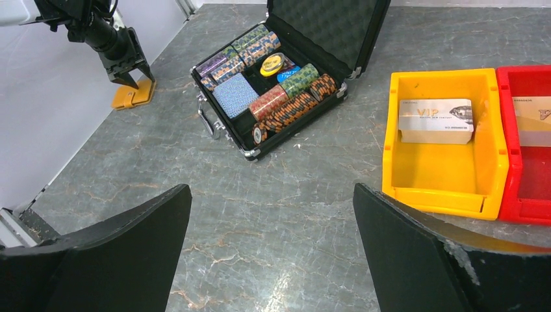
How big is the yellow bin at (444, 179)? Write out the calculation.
Actual span ≈ 18.2 cm
Edges: (444, 213), (448, 71)
Span in pixels = √((448 − 444)² + (213 − 71)²) = 142 px
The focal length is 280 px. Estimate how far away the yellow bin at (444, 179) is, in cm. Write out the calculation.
Depth = focal length × actual span ÷ span in pixels = 280 × 18.2 ÷ 142 = 35.9 cm
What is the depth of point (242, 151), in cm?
45.3
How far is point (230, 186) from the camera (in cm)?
47.2
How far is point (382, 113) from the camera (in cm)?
45.1
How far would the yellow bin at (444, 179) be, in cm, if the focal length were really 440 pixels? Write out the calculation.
Depth = focal length × actual span ÷ span in pixels = 440 × 18.2 ÷ 142 = 56.4 cm
